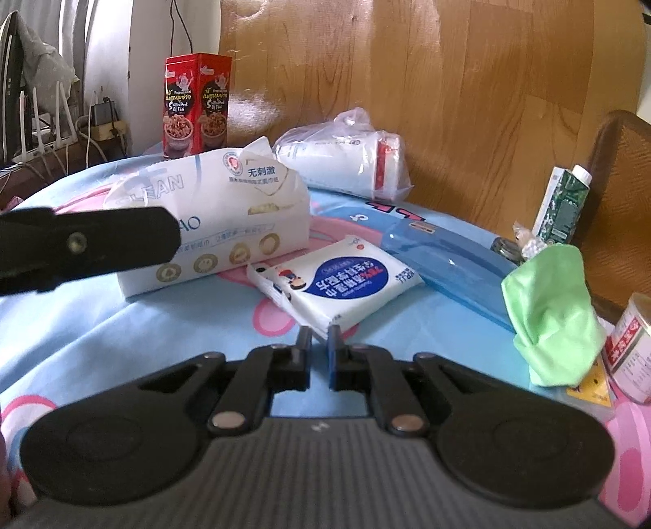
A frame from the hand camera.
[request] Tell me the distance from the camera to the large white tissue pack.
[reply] The large white tissue pack sits about 195 mm away.
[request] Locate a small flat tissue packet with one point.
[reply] (337, 285)
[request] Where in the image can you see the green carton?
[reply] (563, 205)
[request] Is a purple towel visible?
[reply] No
